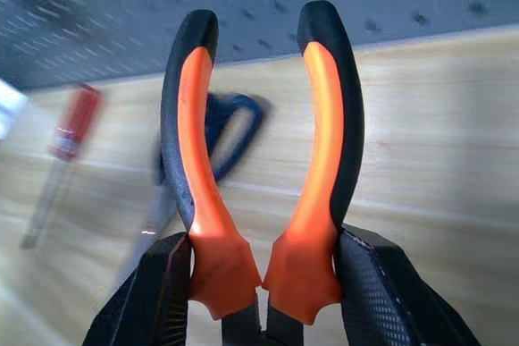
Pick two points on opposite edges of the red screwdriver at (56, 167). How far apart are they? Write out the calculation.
Actual size ≈ 18.6 cm
Edges: (22, 247), (91, 87)
Size in the image = √((91 - 22)² + (247 - 87)²) = 174 px
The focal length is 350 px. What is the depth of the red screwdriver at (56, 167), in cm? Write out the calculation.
Depth = focal length · actual size / size in the image = 350 · 18.6 / 174 = 37.4 cm
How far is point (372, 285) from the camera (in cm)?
7.1
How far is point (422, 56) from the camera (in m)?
0.189
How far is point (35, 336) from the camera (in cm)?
29.0
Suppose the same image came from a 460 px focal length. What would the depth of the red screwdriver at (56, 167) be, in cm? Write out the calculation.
Depth = focal length · actual size / size in the image = 460 · 18.6 / 174 = 49.2 cm
